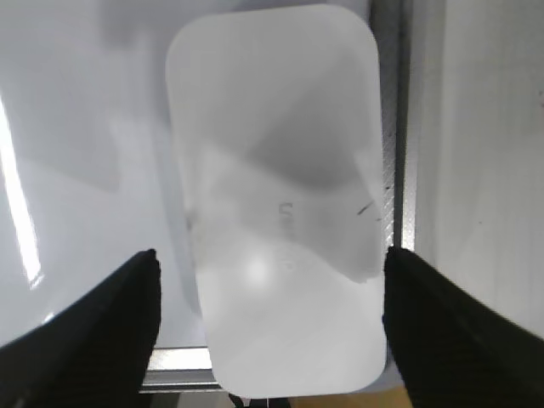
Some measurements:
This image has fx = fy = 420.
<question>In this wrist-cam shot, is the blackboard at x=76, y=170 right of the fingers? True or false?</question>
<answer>false</answer>
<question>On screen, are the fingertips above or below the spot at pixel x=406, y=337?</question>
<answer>The fingertips appear above the spot at pixel x=406, y=337 in the picture.</answer>
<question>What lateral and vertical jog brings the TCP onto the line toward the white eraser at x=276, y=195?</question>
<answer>Needs 0.00 meters to the right and 0.02 meters up to point at the white eraser at x=276, y=195.</answer>
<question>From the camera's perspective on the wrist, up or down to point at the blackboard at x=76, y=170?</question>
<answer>The gripper should go up.</answer>
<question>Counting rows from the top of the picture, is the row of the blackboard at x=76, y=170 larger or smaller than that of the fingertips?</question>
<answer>The row number is smaller for the blackboard at x=76, y=170.</answer>
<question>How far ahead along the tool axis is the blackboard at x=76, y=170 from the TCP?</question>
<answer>That'd be 0.05 meters.</answer>
